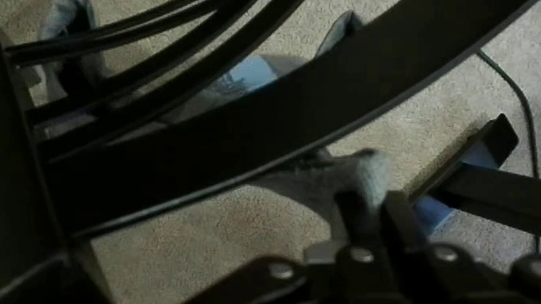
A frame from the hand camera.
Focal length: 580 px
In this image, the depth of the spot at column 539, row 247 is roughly 1336 millimeters.
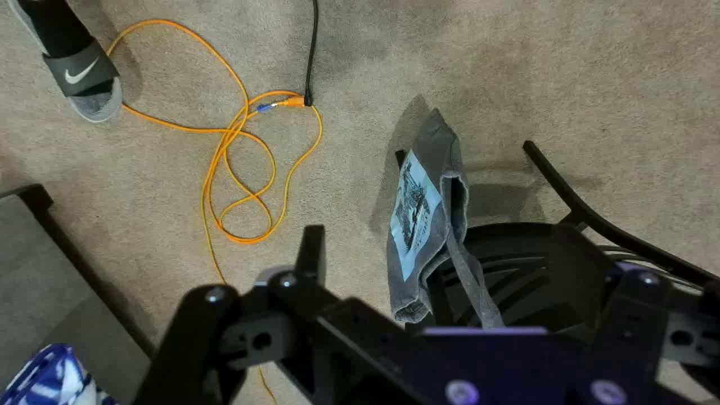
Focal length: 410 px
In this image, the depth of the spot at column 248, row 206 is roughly 1321 millimeters.
